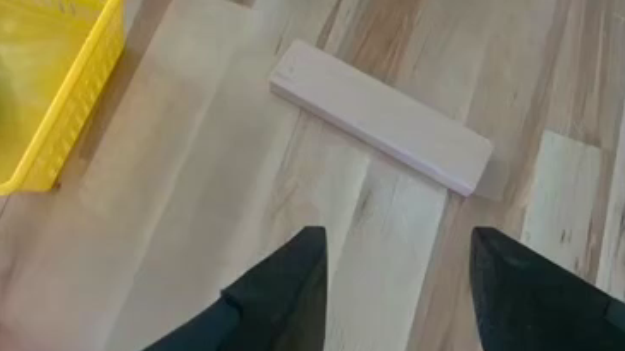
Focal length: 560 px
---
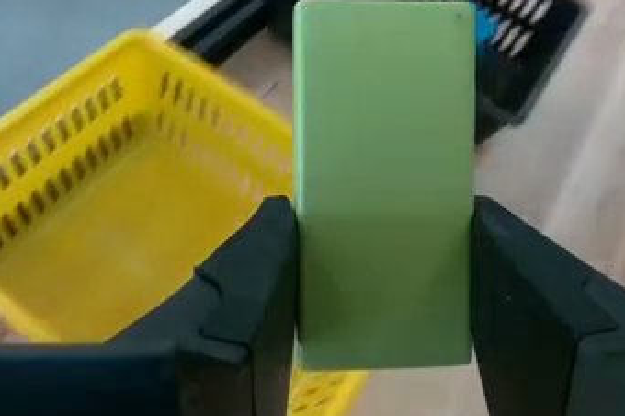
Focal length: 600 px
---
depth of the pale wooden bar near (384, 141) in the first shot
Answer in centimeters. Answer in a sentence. The camera sees the pale wooden bar near (384, 141) in the first shot at a depth of 29.0 cm.
